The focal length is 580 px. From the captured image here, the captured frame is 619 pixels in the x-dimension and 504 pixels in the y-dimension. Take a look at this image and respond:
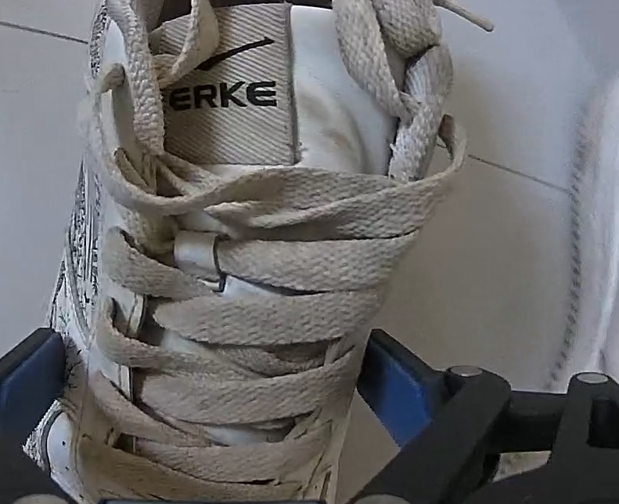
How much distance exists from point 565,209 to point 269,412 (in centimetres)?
19.3

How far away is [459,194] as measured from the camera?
242mm

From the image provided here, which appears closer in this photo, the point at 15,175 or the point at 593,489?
the point at 593,489

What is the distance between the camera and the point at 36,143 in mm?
214

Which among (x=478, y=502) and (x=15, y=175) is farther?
(x=15, y=175)

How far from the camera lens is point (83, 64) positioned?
223mm

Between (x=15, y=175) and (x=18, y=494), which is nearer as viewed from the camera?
(x=18, y=494)

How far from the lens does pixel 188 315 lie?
11.0 cm

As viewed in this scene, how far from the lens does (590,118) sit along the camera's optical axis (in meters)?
0.257

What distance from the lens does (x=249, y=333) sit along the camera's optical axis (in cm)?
11.1

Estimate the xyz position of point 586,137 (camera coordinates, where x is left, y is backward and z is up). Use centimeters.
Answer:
(-13.7, -25.6, 5.2)

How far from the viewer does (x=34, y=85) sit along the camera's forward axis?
21.8 cm

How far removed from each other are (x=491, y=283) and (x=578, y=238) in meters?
0.052

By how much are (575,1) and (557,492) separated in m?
0.297

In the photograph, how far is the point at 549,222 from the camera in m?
0.249

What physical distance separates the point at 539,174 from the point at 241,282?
190 mm

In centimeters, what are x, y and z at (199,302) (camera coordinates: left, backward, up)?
(2.1, -11.0, -1.0)

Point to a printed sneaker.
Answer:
(221, 173)
